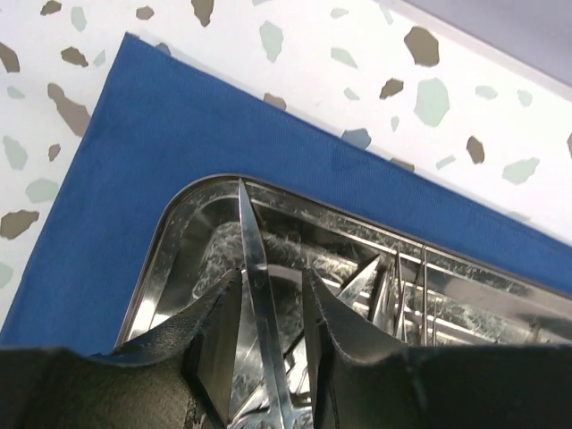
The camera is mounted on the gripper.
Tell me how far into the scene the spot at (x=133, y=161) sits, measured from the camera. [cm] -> The depth is 16.1cm.
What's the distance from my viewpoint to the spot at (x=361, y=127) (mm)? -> I'd say 172mm.
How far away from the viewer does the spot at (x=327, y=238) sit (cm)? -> That's 16.7cm.
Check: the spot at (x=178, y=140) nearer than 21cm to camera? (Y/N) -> Y
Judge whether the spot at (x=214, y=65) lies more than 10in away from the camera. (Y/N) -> N
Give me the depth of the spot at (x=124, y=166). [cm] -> Roughly 16.1cm from the viewpoint.
